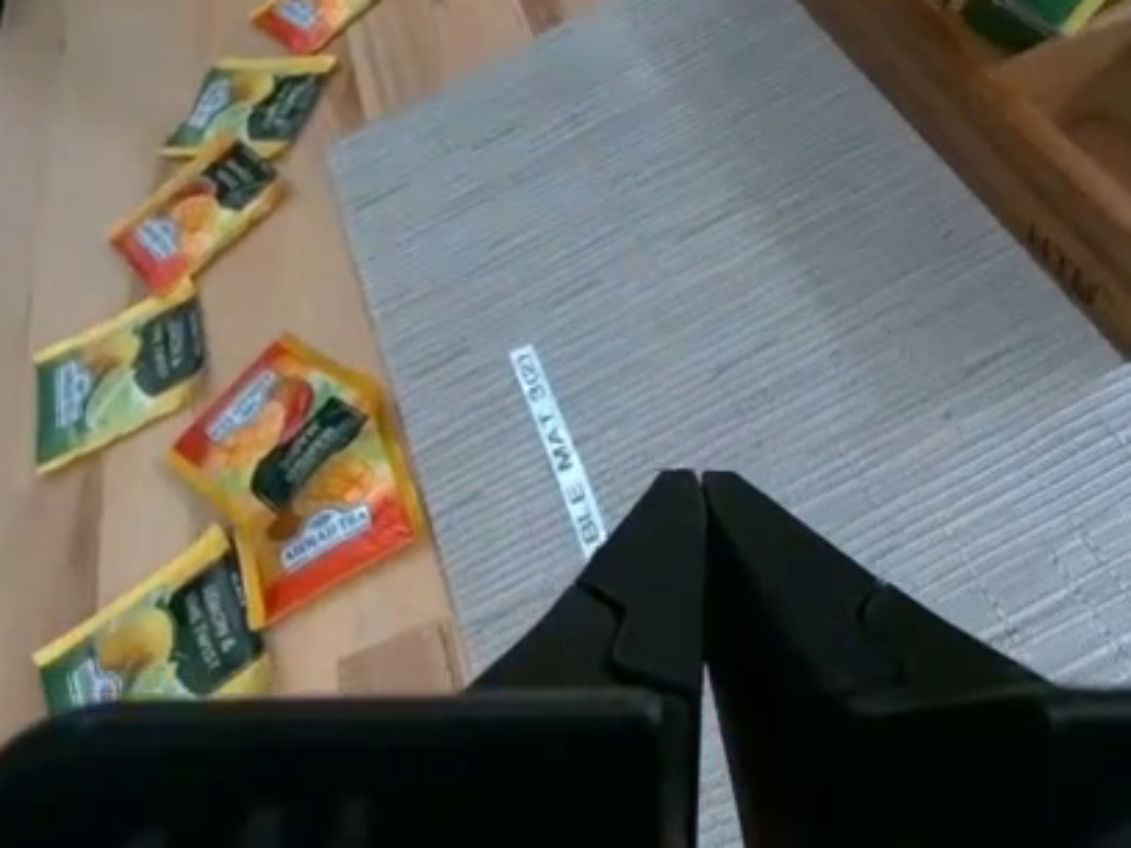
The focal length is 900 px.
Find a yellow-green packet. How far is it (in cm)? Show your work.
Location: (120, 375)
Edge pixels: (37, 415), (204, 334)
Apparent span = √((204 − 37)² + (415 − 334)²) = 186 px
Physical span ≈ 7.7 cm
Distance from the camera = focal length × physical span ÷ apparent span = 900 × 7.7 ÷ 186 = 37.3 cm
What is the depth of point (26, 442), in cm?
37.1
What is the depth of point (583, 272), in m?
0.335
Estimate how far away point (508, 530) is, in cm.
28.8
